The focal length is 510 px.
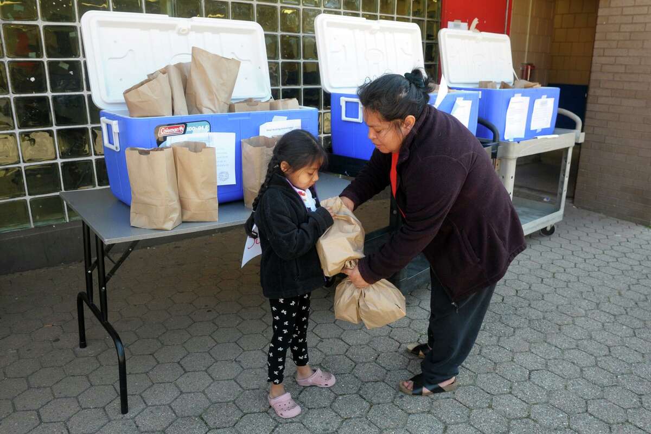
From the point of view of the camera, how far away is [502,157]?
3682 millimetres

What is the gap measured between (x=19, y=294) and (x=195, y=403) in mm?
1848

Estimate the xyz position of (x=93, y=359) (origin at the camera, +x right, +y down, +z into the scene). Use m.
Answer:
(-1.26, 0.77, 2.75)

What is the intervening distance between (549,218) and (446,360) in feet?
8.44

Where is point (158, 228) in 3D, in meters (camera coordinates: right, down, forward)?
(-0.72, 0.05, 2.19)

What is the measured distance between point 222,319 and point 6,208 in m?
1.85

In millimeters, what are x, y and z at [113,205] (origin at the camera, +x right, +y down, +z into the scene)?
(-1063, -56, 2553)

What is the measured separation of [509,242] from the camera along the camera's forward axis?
7.36 feet

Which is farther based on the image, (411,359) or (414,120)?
(411,359)

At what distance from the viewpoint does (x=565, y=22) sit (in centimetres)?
735

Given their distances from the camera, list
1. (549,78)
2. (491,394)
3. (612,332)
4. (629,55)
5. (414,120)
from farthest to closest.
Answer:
1. (549,78)
2. (629,55)
3. (612,332)
4. (491,394)
5. (414,120)

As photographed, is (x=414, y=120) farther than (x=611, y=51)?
No

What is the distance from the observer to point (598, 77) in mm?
5207

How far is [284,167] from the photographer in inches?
79.2

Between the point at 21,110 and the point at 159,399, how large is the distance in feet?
7.77

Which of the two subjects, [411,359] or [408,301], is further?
[408,301]

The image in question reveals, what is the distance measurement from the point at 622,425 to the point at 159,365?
2264 mm

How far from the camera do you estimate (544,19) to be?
7.16m

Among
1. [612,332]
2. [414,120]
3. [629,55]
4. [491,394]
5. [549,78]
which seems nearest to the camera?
[414,120]

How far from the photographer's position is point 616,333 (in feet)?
9.99

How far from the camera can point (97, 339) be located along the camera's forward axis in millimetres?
2943

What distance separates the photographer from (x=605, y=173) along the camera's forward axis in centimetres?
530

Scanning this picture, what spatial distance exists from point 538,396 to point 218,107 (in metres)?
2.12
